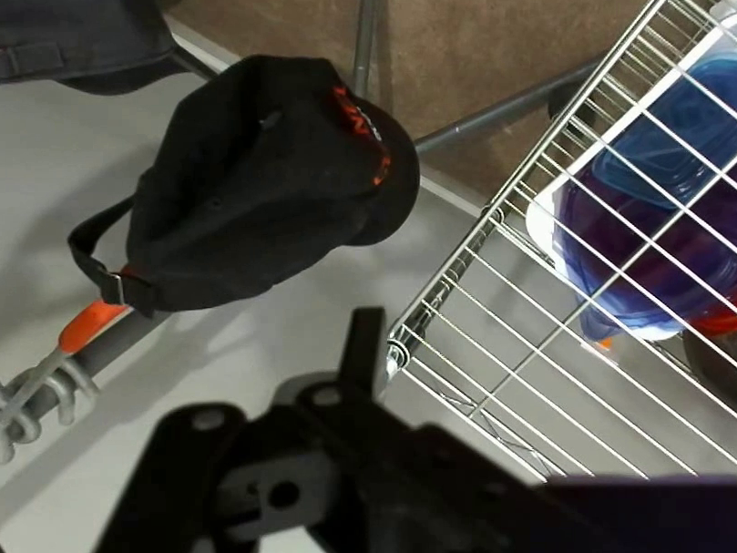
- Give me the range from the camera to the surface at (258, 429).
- Approximately 0.118 metres.
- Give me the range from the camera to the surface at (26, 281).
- Approximately 0.912 metres.
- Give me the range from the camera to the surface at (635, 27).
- Approximately 0.366 metres.
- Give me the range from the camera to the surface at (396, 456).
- Approximately 0.093 metres.
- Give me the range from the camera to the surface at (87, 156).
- Approximately 1.157 metres.
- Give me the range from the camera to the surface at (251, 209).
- Approximately 0.392 metres.
